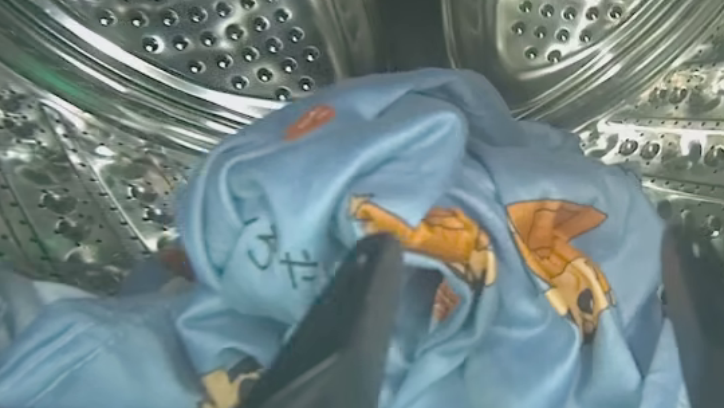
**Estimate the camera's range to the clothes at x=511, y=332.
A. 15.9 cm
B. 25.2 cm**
A

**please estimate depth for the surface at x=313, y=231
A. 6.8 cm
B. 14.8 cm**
B

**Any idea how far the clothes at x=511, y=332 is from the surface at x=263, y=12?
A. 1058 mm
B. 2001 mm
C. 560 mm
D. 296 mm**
D

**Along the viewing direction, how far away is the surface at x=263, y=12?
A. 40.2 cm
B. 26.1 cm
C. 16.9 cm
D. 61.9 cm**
A

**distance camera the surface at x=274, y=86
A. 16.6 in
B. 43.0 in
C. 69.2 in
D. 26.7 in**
A

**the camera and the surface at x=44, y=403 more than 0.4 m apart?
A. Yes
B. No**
B

